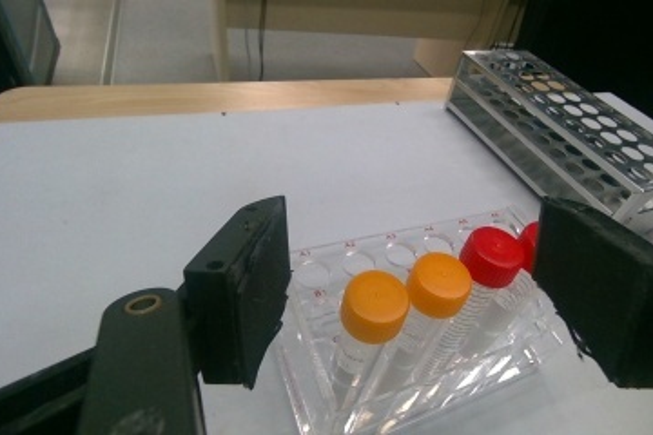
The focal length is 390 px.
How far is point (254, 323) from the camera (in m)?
0.08
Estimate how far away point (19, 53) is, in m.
1.14
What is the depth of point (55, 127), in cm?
32.7
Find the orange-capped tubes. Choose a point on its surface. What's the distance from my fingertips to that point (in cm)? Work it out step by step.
Where the fingertips would meet: pixel (407, 240), depth ≈ 11.2 cm
Orange-capped tubes: pixel (378, 305), depth ≈ 11.9 cm
Ahead = object depth − fingertip depth = 11.9 − 11.2 = 0.7 cm
Right of the fingertips ≈ -0.8 cm
Down from the fingertips ≈ 2.0 cm
Straight-line distance = √(ahead² + right² + down²) = √(0.7² + (-0.8)² + 2.0²) = 2.3 cm
